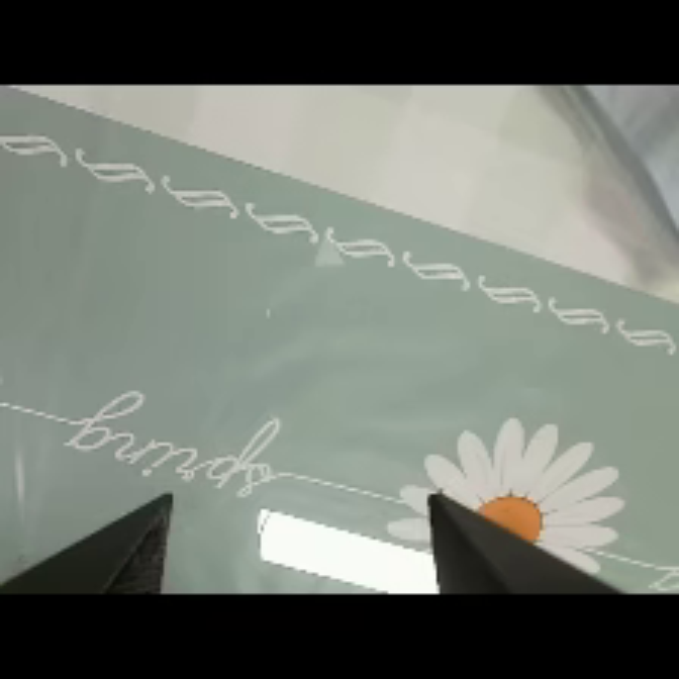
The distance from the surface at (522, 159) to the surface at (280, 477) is 181 millimeters.
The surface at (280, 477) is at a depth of 343 millimeters.
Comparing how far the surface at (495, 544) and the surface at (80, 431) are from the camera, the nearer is the surface at (495, 544).
